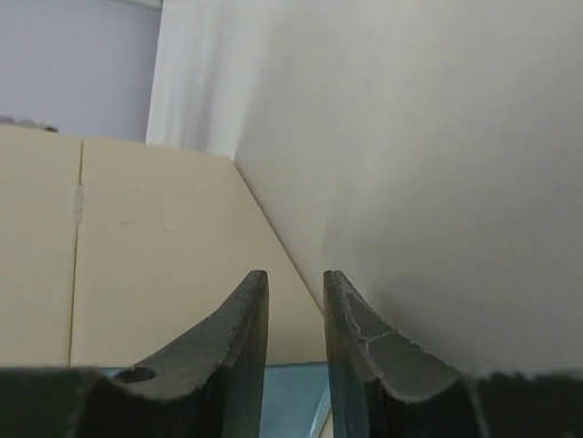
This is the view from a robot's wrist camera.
Query: Distance of the surface at (521, 247) from the lens?
(A) 9.9 centimeters
(B) 6.7 centimeters
(C) 14.7 centimeters
(D) 21.8 centimeters
Result: A
Query: Which is farther from the spot the photo was taken from, the surface at (296, 142) or the surface at (336, 73)?
(A) the surface at (336, 73)
(B) the surface at (296, 142)
Result: B
Query: Which of the surface at (239, 267) and the surface at (432, 26) is at the greater distance from the camera?
(A) the surface at (239, 267)
(B) the surface at (432, 26)
Result: A
Query: I'd like the distance from the camera to the surface at (38, 59).
(A) 113.7 centimeters
(B) 64.6 centimeters
Result: B
Query: How far off is the surface at (430, 44) from whoever took this picture?
(A) 1.3 centimeters
(B) 13.1 centimeters
(C) 6.1 centimeters
(D) 2.9 centimeters
Result: B
